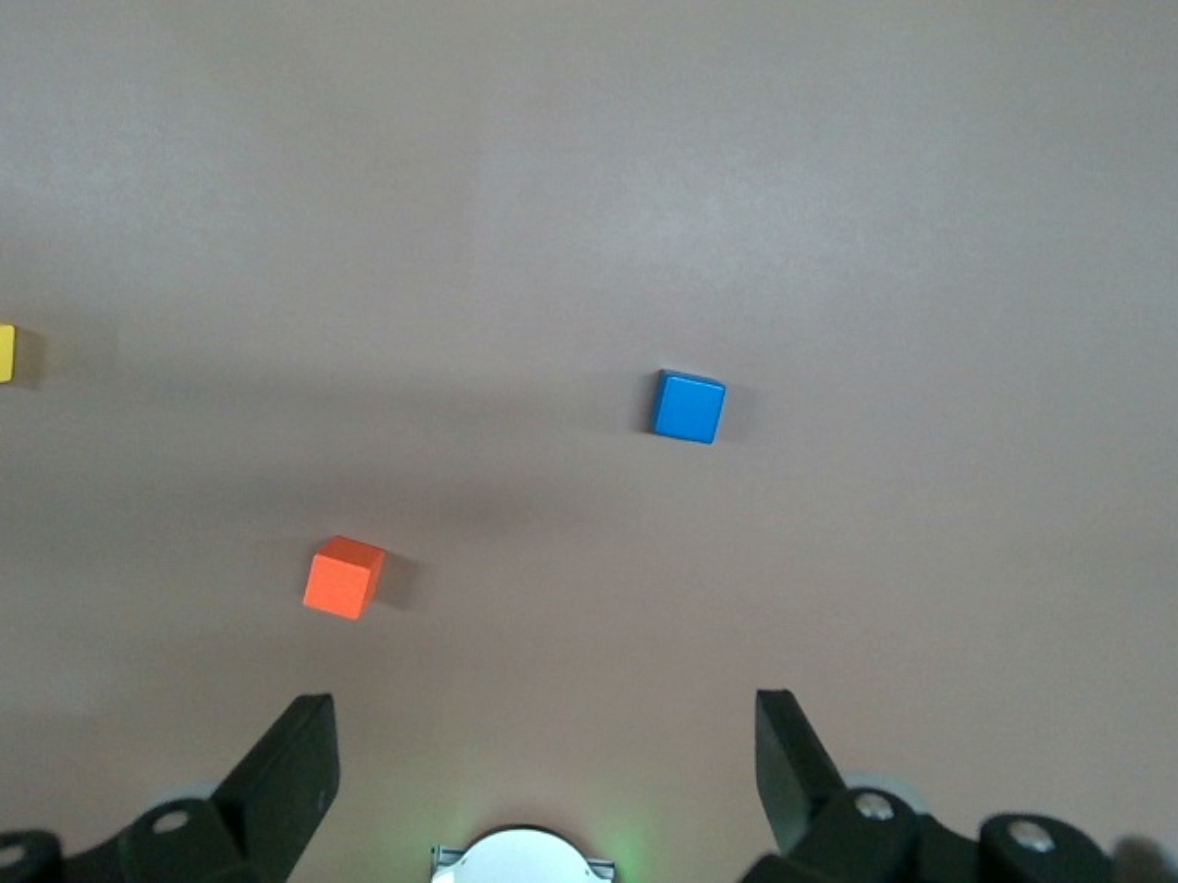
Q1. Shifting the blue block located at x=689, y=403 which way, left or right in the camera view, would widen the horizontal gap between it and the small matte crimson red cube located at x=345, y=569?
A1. Right

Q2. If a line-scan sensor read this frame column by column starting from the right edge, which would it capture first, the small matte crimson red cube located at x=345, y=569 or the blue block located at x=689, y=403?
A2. The blue block

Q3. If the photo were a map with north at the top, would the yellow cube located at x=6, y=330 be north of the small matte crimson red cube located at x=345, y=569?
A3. Yes

